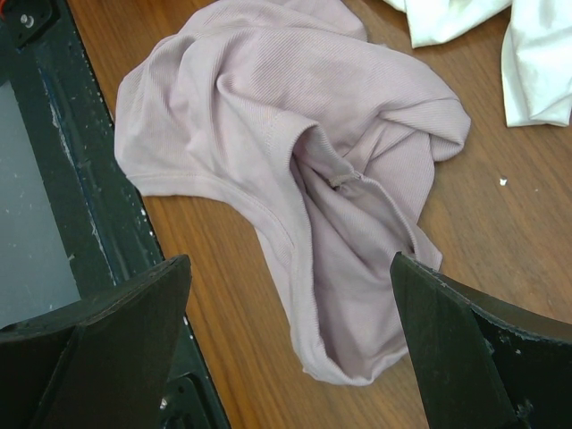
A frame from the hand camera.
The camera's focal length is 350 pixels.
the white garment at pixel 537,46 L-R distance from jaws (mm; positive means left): -148
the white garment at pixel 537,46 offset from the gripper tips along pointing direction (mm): 131
